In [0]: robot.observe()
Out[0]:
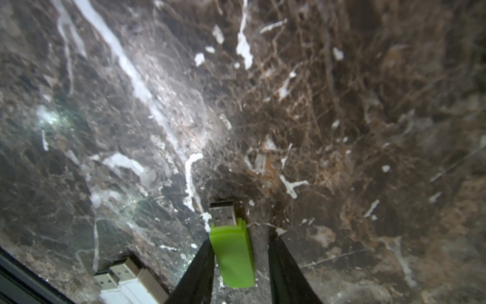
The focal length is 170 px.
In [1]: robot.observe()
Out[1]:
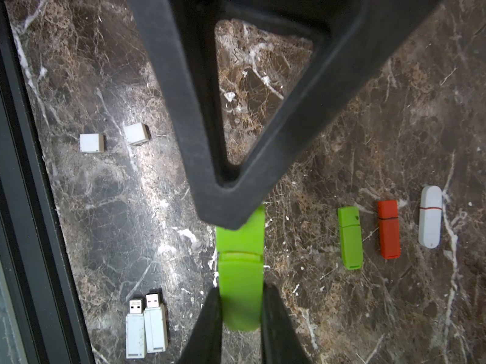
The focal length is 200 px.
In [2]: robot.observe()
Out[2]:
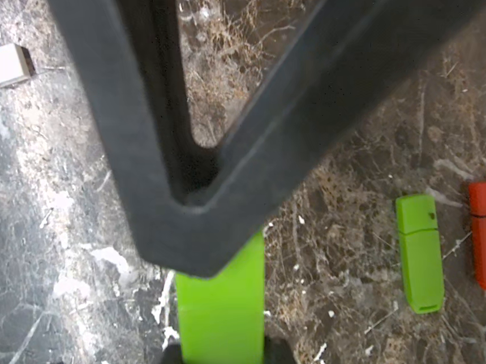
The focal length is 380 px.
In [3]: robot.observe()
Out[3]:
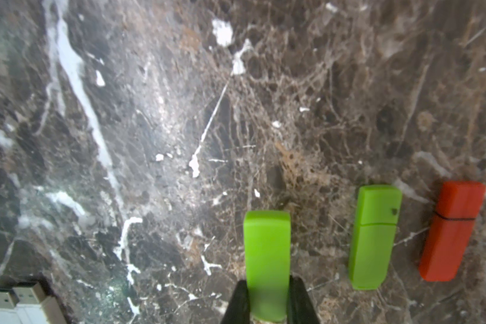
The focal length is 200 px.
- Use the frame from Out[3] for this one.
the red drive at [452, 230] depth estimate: 10 centimeters
